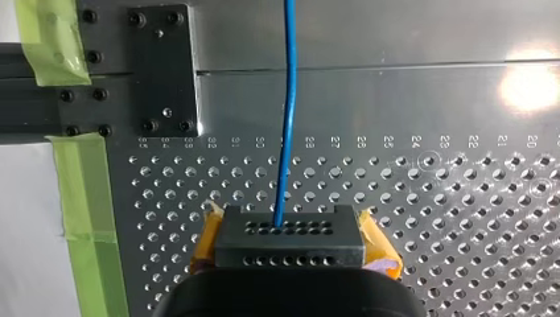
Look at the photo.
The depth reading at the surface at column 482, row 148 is 29.3 centimeters.
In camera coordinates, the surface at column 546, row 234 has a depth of 30.1 centimeters.
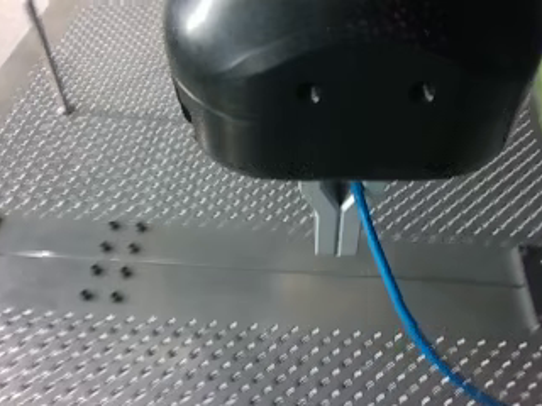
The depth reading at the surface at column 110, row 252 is 55.8 centimeters.
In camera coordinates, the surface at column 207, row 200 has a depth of 61.0 centimeters.
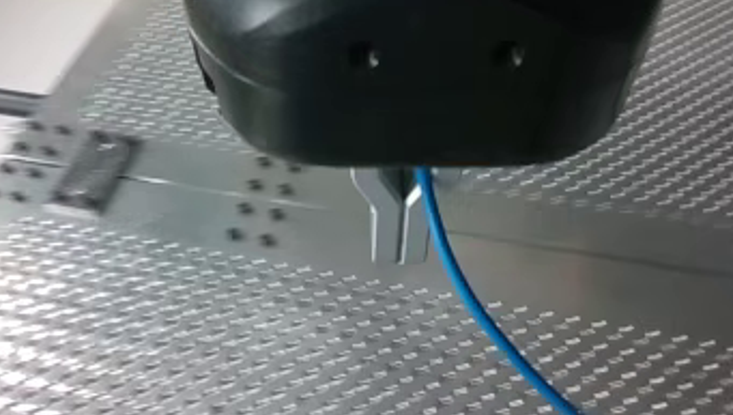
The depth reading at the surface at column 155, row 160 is 63.2 centimeters.
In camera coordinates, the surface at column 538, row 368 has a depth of 49.3 centimeters.
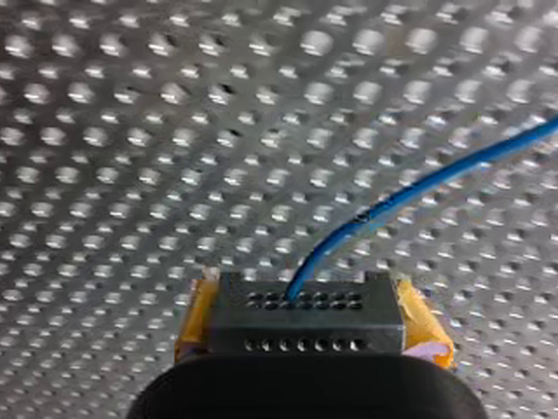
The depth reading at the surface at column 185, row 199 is 25.4 centimeters.
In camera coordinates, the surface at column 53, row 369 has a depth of 34.4 centimeters.
